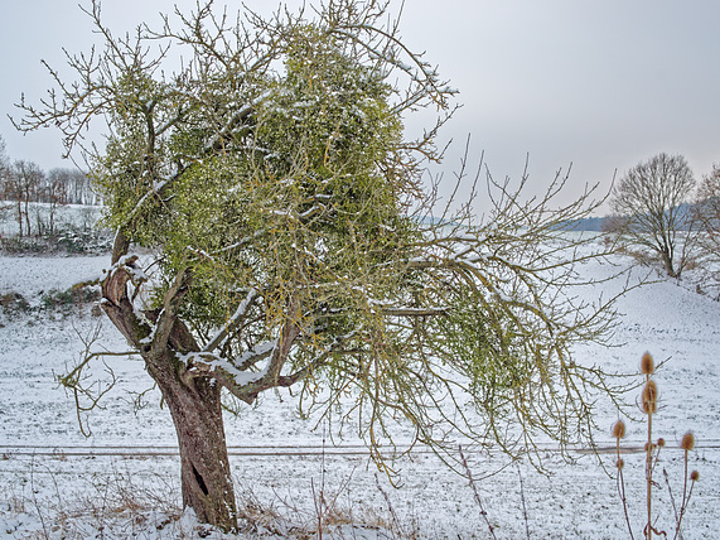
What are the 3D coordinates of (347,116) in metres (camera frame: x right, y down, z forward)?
(-0.12, -1.41, 4.75)

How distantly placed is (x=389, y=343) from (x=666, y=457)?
1011 centimetres

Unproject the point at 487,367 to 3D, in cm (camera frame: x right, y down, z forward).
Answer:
(125, 96, 507)

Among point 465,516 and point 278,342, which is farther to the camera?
point 465,516

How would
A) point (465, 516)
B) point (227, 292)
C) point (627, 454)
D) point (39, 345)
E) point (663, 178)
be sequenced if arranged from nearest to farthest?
1. point (227, 292)
2. point (465, 516)
3. point (627, 454)
4. point (39, 345)
5. point (663, 178)

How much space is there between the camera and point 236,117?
5.27m

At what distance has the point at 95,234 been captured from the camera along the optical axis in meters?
29.8

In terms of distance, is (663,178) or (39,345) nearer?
(39,345)

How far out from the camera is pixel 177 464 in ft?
33.4

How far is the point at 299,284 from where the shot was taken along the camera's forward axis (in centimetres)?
446

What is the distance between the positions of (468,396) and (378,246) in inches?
468

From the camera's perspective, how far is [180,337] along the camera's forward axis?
237 inches

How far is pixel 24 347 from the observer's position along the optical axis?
1947 cm

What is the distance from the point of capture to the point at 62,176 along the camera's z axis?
141ft

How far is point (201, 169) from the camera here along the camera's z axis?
4.81 meters

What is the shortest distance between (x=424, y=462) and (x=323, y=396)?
5199 mm

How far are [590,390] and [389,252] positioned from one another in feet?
43.4

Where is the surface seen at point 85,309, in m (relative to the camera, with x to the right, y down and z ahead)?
(-11.99, 1.73, 22.47)

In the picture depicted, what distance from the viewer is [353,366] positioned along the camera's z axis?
572cm

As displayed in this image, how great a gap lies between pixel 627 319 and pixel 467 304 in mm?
23177

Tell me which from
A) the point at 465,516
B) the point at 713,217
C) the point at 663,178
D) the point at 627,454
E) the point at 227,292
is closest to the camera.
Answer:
the point at 227,292

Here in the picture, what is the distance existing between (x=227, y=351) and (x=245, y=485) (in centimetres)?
371

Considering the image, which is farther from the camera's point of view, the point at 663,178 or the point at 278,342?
the point at 663,178
